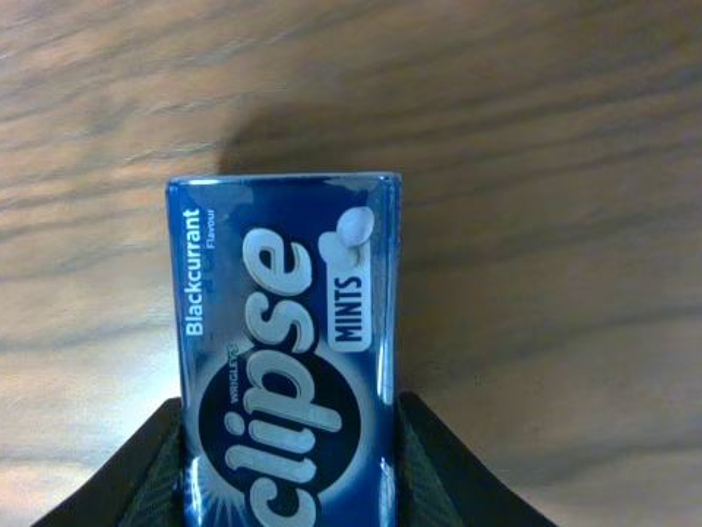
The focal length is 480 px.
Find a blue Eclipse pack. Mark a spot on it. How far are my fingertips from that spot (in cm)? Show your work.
Where the fingertips would meet: pixel (281, 436), depth ≈ 9.5 cm
Blue Eclipse pack: pixel (284, 240), depth ≈ 7.4 cm
Forward = object depth − fingertip depth = 7.4 − 9.5 = -2.1 cm
Right of the fingertips ≈ 0.1 cm
Down from the fingertips ≈ -3.8 cm
Straight-line distance = √(forward² + right² + down²) = √((-2.1)² + 0.1² + (-3.8)²) = 4.3 cm
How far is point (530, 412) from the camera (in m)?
0.095
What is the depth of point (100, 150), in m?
0.108
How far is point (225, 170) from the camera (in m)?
0.102
